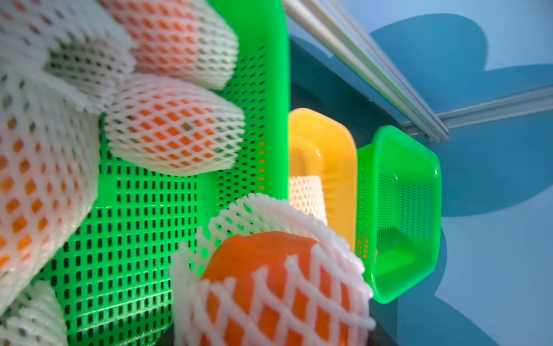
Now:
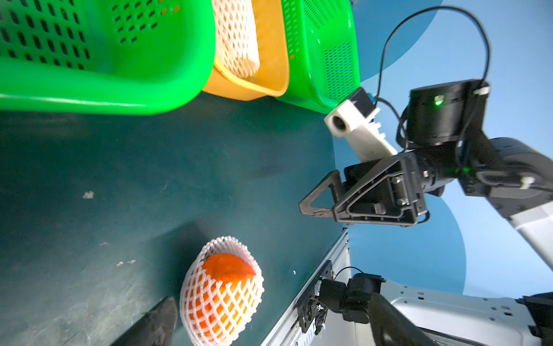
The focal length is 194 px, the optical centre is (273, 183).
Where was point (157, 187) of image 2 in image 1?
out of view
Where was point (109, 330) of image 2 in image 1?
out of view
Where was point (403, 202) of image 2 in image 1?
out of view
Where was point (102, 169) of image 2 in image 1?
out of view
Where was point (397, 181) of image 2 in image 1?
out of view
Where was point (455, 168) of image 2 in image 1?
out of view
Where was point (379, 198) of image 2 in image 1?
out of view
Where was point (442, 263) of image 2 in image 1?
out of view
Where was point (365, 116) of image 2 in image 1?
out of view
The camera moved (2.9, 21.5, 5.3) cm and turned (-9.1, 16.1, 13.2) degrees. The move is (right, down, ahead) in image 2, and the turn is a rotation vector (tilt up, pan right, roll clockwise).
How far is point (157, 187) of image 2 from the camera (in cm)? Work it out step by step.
In image 1: out of view, so can't triangulate
Depth ≈ 19.2 cm
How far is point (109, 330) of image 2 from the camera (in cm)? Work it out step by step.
In image 1: out of view, so can't triangulate
Depth ≈ 15.8 cm
